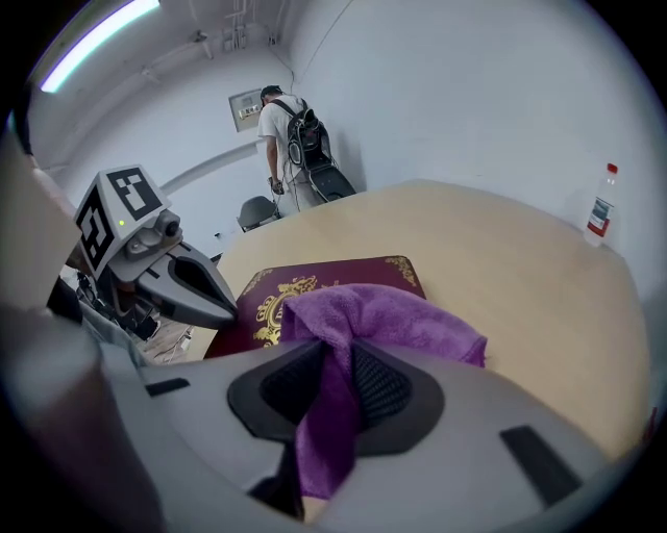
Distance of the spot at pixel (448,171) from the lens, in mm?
607

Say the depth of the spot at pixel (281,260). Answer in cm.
33.1

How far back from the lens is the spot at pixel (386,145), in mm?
904

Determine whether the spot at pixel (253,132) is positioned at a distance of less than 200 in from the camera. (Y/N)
Y

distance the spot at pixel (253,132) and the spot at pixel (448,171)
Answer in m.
2.641

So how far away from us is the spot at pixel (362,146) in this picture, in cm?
113.3

